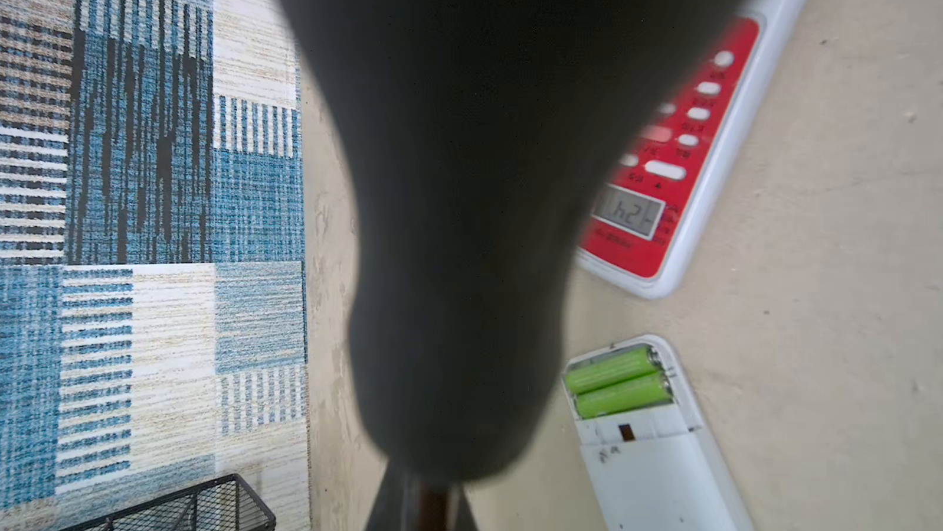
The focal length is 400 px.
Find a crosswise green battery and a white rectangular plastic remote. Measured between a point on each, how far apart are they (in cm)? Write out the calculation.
Crosswise green battery: pixel (637, 393), depth ≈ 16.8 cm
White rectangular plastic remote: pixel (657, 201), depth ≈ 16.0 cm
Gap across the image ≈ 7.6 cm
Depth gap = 16.8 − 16.0 = 0.8 cm
Straight-line distance = √(gap across the image² + depth gap²) = √(7.6² + 0.8²) = 7.6 cm
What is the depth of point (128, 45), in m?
0.481
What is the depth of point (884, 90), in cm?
12.3
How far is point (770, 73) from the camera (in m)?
0.144
